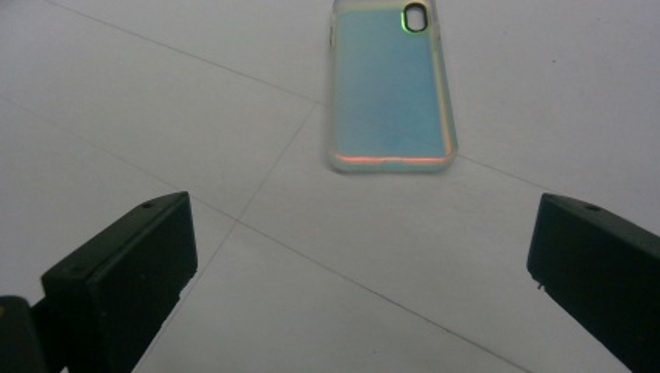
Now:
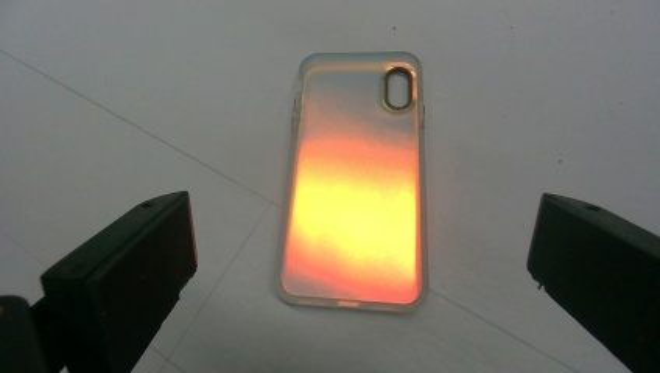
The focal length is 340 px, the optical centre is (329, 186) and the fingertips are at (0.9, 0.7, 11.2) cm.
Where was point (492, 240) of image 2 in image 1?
[505, 117]
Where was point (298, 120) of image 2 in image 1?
[334, 42]
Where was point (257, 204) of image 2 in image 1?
[305, 105]
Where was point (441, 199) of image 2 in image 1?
[460, 91]
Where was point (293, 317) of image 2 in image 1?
[343, 182]
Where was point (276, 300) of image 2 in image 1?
[328, 170]
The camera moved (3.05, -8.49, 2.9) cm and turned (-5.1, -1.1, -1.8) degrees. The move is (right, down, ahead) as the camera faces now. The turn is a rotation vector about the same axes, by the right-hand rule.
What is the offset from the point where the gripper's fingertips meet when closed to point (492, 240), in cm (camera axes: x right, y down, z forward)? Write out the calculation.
Match in image 1: (505, 117)
Lens distortion: small
Corrected for the turn = (505, 117) rotated by (5.1, 1.1, 1.8) degrees = (520, 90)
Parallax in y = 90 - 240 = -150 px
Pixels from centre = 90 - 186 = -96 px
Depth = (focal length × move down - pixels from centre × move ahead) / parallax = (340 × (-8.49) - (-96) × 2.9) / (-150) = (-2886.6 - (-278.4)) / (-150) = -2608.2 / (-150) = 17.4 cm
Right of the camera = (x - centre x) × depth / focal length = (492 - 329) × 17.4 / 340 = 8.3 cm
Down from the camera = (y - centre y) × depth / focal length = (240 - 186) × 17.4 / 340 = 2.8 cm
Offset = (right, down, depth) - fingertips = (8.3, 2.8, 17.4) - (0.9, 0.7, 11.2) = (7.4, 2.1, 6.2) cm
Would closing now pinch that exact spot? no
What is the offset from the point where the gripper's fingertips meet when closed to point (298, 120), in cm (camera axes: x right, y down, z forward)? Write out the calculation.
Match in image 1: (334, 42)
Lens distortion: small
Corrected for the turn = (334, 42) rotated by (5.1, 1.1, 1.8) degrees = (346, 5)
Parallax in y = 5 - 120 = -115 px
Pixels from centre = 5 - 186 = -181 px
Depth = (focal length × move down - pixels from centre × move ahead) / parallax = (340 × (-8.49) - (-181) × 2.9) / (-115) = (-2886.6 - (-524.9)) / (-115) = -2361.7 / (-115) = 20.5 cm
Right of the camera = (x - centre x) × depth / focal length = (298 - 329) × 20.5 / 340 = -1.9 cm
Down from the camera = (y - centre y) × depth / focal length = (120 - 186) × 20.5 / 340 = -4.0 cm
Offset = (right, down, depth) - fingertips = (-1.9, -4.0, 20.5) - (0.9, 0.7, 11.2) = (-2.8, -4.7, 9.3) cm
Would closing now pinch that exact spot? no
